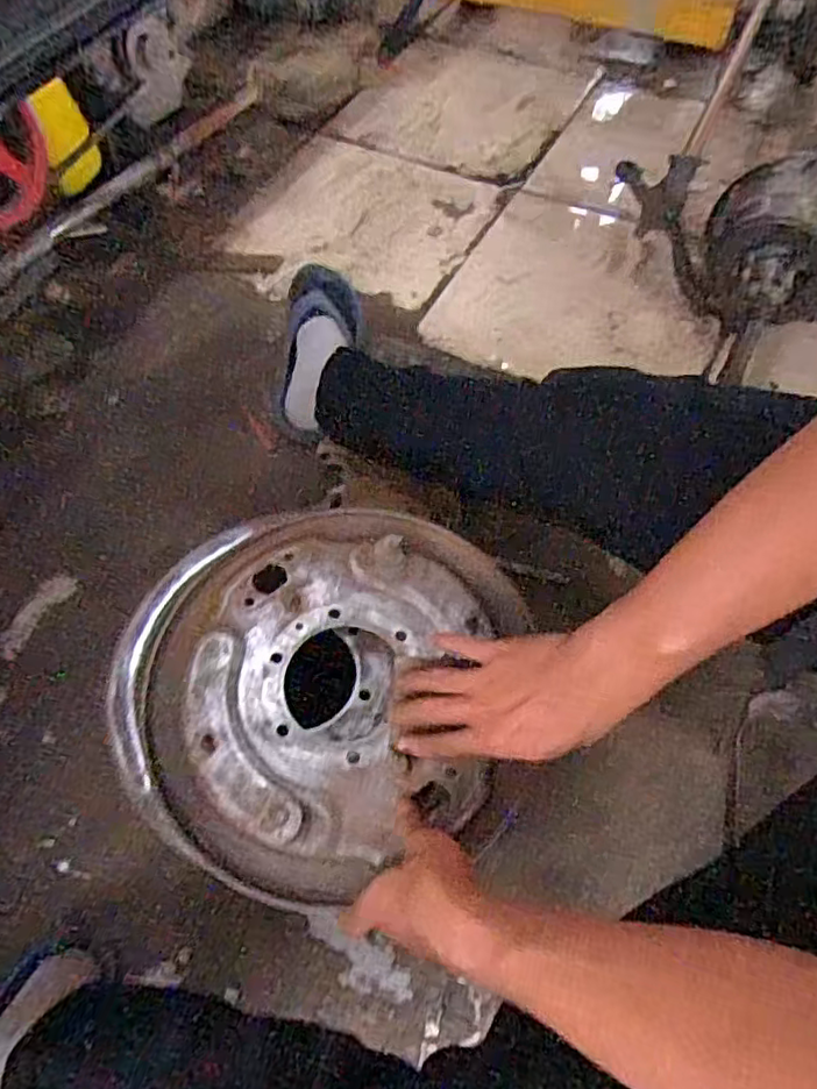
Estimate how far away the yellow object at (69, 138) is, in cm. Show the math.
Endpoints: (43, 85), (85, 190)
Actual size ≈ 15.9 cm
Size in the image = √((85 - 43)² + (190 - 85)²) = 113 px
Focal length ≈ 700 px
Depth = focal length × actual size / size in the image = 700 × 15.9 / 113 = 98.5 cm
